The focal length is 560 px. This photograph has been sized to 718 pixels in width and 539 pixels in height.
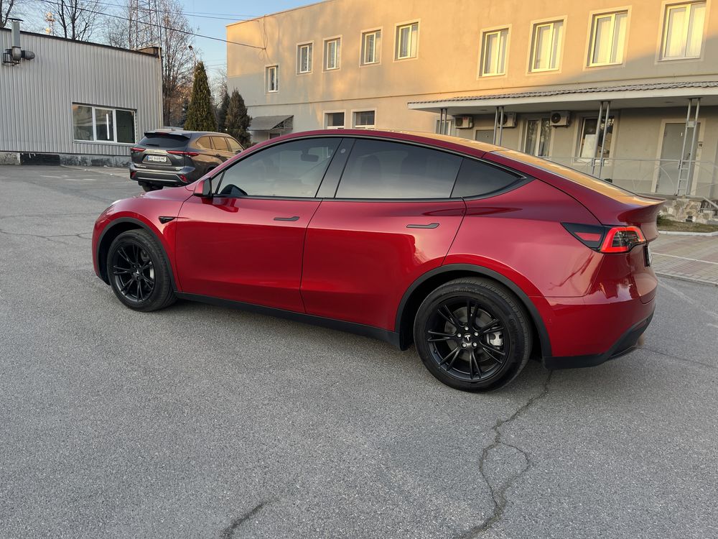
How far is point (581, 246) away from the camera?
316 centimetres

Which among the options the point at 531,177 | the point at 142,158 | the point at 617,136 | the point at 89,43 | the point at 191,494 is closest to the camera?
the point at 191,494

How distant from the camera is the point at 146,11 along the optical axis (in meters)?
46.4

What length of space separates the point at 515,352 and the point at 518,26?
19564mm

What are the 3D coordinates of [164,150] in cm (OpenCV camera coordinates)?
(-457, -280, 1309)

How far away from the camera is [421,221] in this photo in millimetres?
3576

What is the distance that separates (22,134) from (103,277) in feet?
71.5

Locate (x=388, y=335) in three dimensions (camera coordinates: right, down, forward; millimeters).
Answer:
(202, 450, 3771)

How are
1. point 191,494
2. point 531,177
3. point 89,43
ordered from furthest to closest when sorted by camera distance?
point 89,43
point 531,177
point 191,494

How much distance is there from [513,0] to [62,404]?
21.0 metres

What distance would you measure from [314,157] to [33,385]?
7.85 feet

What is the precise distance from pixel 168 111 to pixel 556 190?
50.6m

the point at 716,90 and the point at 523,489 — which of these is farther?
the point at 716,90

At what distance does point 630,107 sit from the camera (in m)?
17.5

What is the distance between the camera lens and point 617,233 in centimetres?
319

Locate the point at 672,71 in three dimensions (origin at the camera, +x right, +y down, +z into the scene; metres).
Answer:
(9.52, -6.01, 16.91)

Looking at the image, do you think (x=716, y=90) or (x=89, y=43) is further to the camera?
(x=89, y=43)

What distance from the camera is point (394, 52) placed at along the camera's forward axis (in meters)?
24.1

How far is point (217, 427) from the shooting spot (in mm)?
3018

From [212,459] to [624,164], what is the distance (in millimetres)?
18459

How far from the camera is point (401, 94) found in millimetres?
24062

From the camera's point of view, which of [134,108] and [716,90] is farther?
[134,108]

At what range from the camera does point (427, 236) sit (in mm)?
3537
